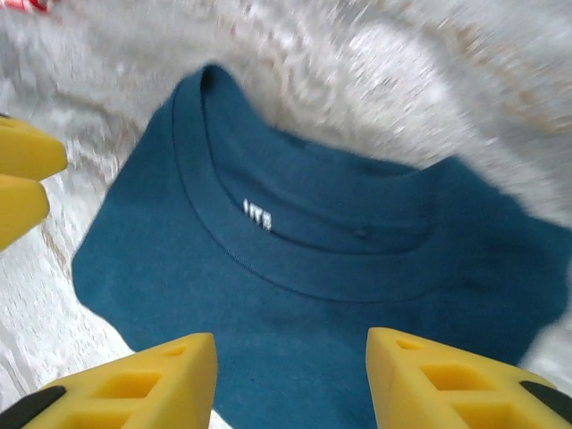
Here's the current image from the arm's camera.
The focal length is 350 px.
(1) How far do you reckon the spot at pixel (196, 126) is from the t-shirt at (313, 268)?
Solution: Around 11.7 cm.
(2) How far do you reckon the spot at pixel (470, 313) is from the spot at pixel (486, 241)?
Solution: Around 2.9 cm.
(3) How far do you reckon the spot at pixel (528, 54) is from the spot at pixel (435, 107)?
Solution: Around 4.9 cm.
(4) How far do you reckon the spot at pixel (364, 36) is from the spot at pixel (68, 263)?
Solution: Around 29.0 cm.
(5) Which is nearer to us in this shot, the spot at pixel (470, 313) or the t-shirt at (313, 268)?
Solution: The spot at pixel (470, 313).
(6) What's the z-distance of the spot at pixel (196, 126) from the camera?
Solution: Around 21.9 cm.
